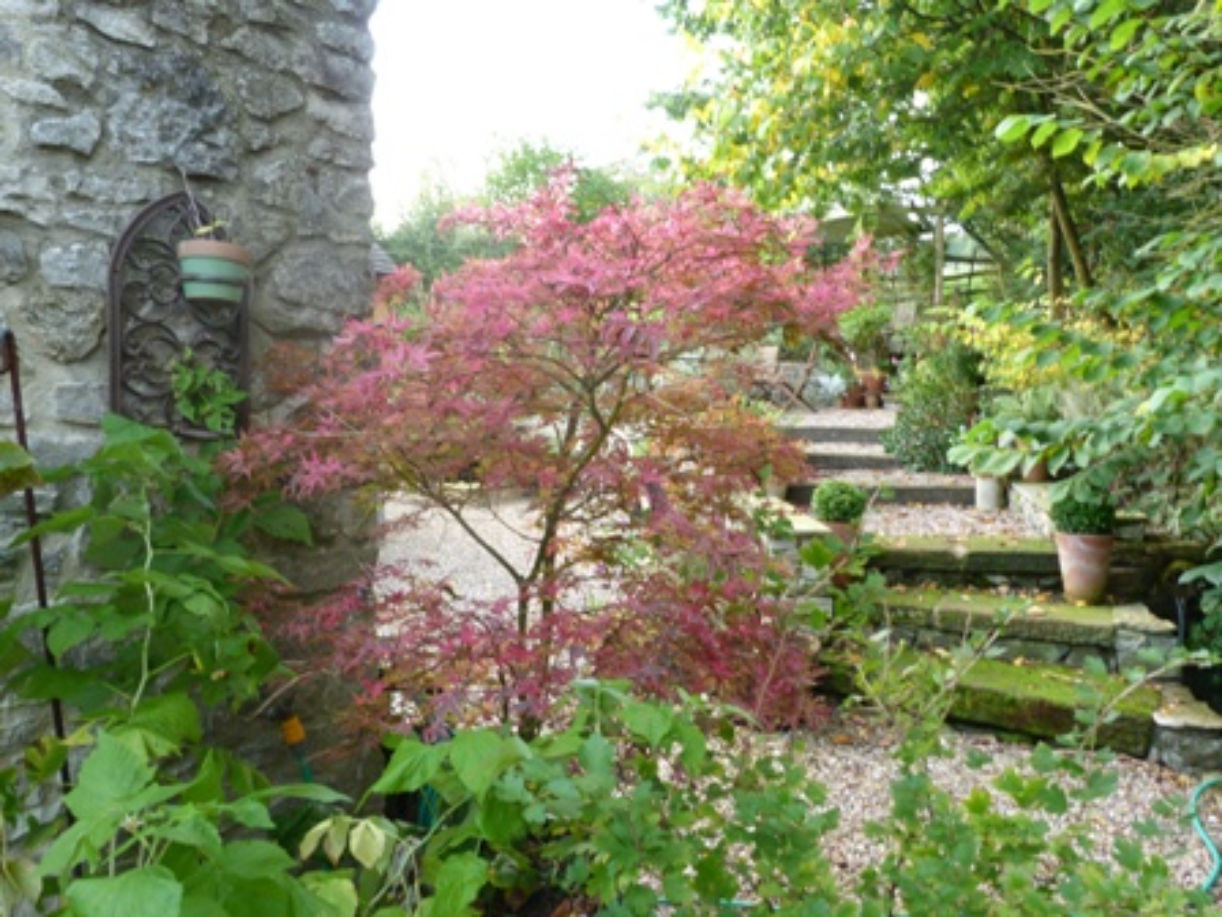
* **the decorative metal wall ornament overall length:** 0.65 m
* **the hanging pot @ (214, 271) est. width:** 0.21 m
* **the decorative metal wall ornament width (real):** 0.39 m
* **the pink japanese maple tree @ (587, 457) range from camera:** 3.20 m
